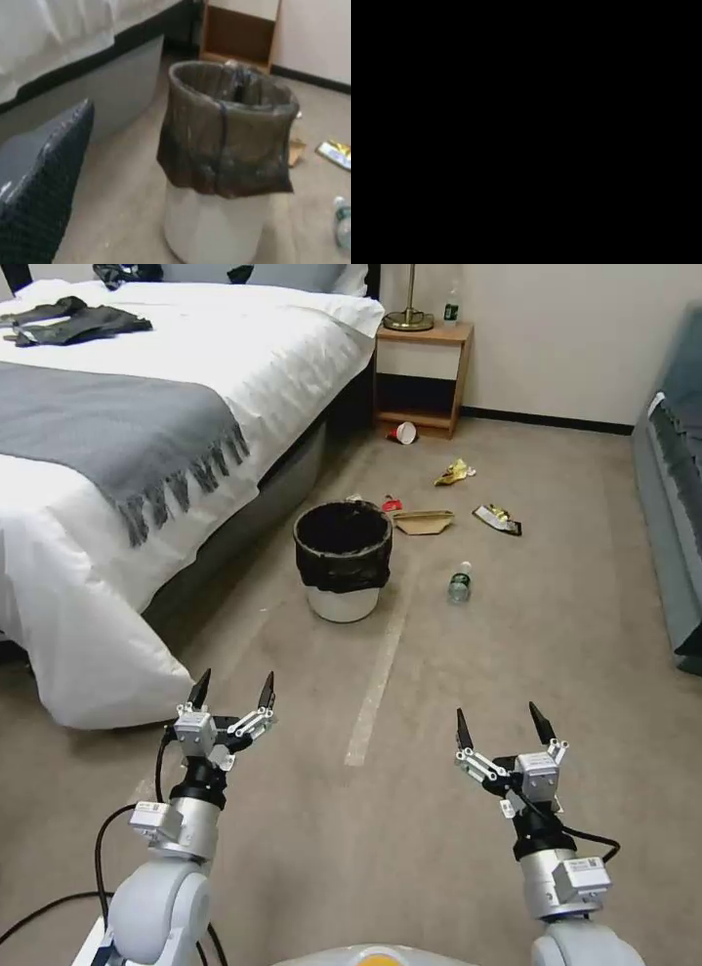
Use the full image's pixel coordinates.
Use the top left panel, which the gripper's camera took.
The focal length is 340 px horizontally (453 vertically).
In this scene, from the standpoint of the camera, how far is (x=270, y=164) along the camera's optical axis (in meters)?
0.543

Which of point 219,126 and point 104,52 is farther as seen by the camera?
point 104,52

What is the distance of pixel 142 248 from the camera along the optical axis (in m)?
0.633

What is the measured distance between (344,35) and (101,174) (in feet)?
5.059

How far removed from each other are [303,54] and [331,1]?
0.257m

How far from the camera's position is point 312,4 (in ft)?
5.819

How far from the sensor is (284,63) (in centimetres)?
190.5

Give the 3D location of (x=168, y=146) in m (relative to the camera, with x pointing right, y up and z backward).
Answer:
(-0.012, -0.018, -0.596)

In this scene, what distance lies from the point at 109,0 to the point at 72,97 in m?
0.196

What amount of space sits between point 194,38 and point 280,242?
1243 millimetres

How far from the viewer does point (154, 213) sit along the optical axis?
2.386 ft

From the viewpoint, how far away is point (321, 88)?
6.138ft

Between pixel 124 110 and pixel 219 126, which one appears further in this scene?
pixel 124 110

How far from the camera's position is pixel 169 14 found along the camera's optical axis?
1.296m

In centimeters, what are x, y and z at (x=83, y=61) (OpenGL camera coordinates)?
(-20.9, 12.1, -77.3)

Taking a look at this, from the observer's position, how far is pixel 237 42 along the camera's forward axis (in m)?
1.735

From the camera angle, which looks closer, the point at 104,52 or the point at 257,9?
the point at 104,52
